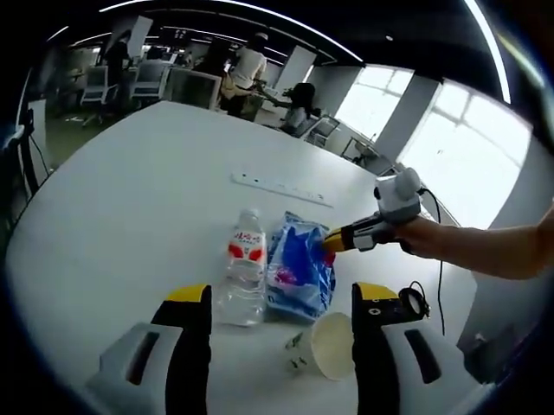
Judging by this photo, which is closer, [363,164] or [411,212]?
[411,212]

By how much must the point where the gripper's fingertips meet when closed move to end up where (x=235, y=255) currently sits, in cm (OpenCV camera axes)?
(-5.1, 0.6, 7.7)

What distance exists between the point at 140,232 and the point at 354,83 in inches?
198.79

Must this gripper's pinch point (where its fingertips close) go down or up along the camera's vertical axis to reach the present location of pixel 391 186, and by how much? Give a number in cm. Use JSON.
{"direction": "up", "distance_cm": 8.0}

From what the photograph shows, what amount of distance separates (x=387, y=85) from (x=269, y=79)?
3.983 metres

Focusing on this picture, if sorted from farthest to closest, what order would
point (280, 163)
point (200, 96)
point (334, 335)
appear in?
point (200, 96) > point (280, 163) > point (334, 335)

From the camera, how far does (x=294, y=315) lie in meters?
0.198

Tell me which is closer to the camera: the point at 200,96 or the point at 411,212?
the point at 411,212

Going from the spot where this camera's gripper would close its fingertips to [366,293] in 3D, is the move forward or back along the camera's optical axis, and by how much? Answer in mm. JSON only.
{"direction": "back", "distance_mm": 33}

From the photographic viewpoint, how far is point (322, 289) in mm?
256

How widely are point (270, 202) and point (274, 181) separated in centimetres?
10.3

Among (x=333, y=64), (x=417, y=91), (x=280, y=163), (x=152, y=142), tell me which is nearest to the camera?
(x=152, y=142)

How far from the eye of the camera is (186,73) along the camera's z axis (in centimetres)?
101.5

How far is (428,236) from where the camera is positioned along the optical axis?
0.719ft

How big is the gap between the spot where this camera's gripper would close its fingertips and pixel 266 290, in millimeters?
108

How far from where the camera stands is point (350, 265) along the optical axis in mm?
352

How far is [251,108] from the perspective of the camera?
271.2 centimetres

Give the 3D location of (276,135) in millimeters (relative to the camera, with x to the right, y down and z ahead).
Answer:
(-25, -358, 874)

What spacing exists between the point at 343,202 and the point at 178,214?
484 millimetres

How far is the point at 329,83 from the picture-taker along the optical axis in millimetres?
4584

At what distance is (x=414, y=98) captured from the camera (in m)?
2.048

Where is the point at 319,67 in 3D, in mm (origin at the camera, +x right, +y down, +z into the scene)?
(1395, -5064, 5116)

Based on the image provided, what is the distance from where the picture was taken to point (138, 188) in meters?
0.261

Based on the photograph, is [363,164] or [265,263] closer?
[265,263]

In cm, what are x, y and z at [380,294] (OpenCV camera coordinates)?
(5.8, 5.2, 8.7)

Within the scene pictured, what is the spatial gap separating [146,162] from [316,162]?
0.665m

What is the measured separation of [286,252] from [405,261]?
1.477ft
